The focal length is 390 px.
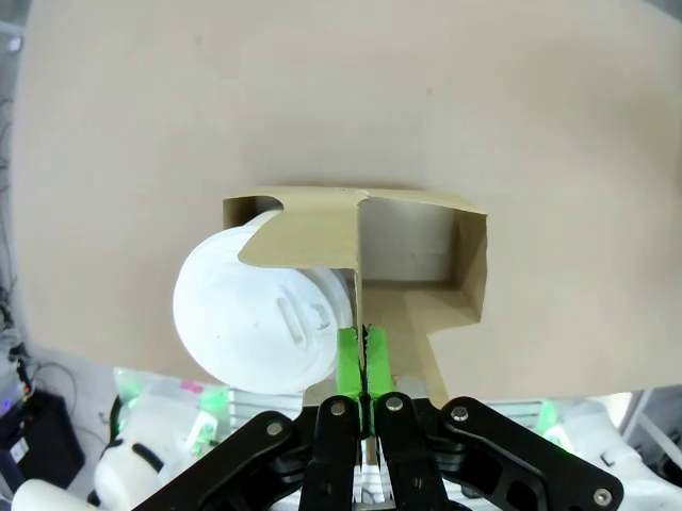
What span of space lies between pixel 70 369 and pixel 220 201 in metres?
1.731

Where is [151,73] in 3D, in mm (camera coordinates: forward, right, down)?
(391, -229, -227)

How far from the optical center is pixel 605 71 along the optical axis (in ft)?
1.207

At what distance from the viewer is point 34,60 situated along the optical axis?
1.247 ft

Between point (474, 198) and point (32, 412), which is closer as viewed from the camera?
point (474, 198)

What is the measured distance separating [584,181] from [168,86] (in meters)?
0.517

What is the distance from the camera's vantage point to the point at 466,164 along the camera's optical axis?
40.9 cm

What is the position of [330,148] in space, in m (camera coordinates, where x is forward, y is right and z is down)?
(0.411, -0.011, -0.123)

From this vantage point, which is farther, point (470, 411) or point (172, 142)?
point (172, 142)

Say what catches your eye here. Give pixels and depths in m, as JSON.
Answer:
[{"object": "carrier", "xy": [420, 249], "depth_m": 0.415}]

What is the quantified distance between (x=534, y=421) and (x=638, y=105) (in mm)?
595

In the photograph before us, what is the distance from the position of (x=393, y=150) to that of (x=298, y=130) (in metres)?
0.106

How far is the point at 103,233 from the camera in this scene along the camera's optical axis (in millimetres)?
441

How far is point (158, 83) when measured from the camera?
39.4 centimetres

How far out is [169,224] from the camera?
43.6 cm

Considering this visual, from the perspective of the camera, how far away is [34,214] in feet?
1.433

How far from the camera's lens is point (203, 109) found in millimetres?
402

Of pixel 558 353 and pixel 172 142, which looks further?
pixel 558 353
